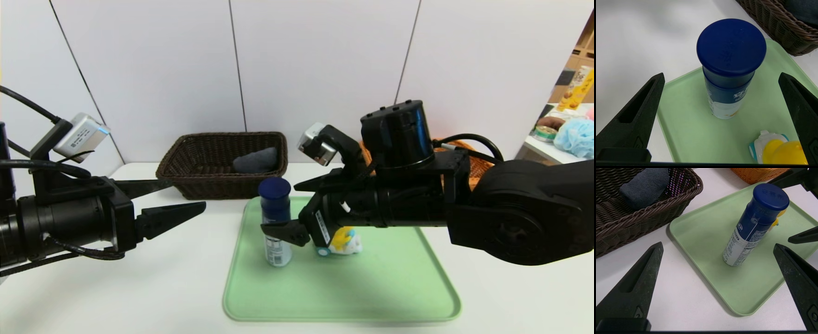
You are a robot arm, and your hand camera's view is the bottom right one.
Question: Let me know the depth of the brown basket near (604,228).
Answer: 21.8 cm

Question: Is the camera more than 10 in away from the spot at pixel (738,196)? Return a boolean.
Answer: true

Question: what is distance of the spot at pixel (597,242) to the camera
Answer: 23.6 cm

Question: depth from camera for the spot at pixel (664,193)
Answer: 39.5 cm

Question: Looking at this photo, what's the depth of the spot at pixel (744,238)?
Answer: 24.2 cm

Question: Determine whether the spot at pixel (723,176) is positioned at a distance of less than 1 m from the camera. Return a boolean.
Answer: true

